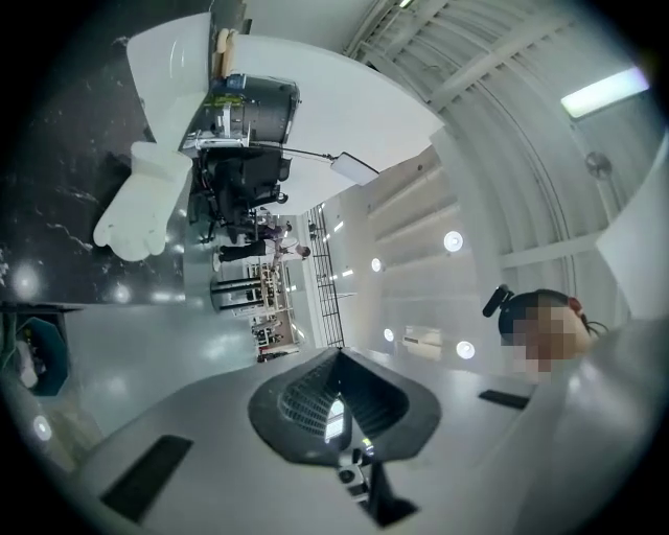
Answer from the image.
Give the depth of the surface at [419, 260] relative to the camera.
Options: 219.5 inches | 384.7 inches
219.5 inches
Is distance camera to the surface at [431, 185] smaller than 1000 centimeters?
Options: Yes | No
Yes
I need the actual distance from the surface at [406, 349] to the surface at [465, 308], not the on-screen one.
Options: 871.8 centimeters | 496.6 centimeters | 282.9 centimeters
282.9 centimeters
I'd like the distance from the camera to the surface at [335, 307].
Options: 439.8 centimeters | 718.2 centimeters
718.2 centimeters
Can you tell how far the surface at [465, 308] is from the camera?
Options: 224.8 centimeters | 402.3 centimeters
402.3 centimeters
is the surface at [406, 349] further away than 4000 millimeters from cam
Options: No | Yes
Yes
